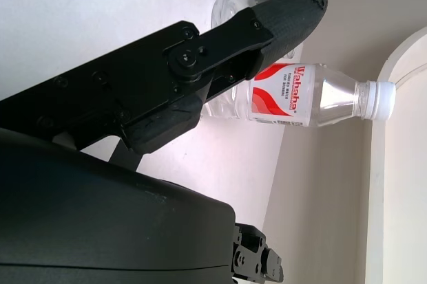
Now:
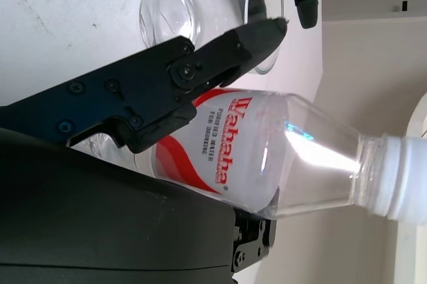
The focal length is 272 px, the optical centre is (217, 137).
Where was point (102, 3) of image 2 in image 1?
[199, 22]
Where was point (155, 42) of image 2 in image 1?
hidden
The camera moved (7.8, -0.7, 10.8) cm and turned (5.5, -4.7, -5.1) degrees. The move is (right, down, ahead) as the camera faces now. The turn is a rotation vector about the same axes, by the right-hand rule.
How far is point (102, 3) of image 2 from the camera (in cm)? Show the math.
Match in image 1: (199, 22)
Lens distortion: small
Corrected for the turn = (199, 22) rotated by (-5.5, 4.7, 5.1) degrees = (230, 52)
Shift in x = 230 − 102 = 128 px
Pixels from centre = 230 − 217 = 13 px
Depth = (focal length × move right − pixels from centre × move ahead) / shift = (272 × 7.8 − 13 × 10.8) / 128 = (2121.6 − 140.4) / 128 = 1981.2 / 128 = 15.5 cm
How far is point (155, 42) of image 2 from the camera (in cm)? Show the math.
Match in image 1: hidden, so can't triangulate
Depth ≈ 18.4 cm
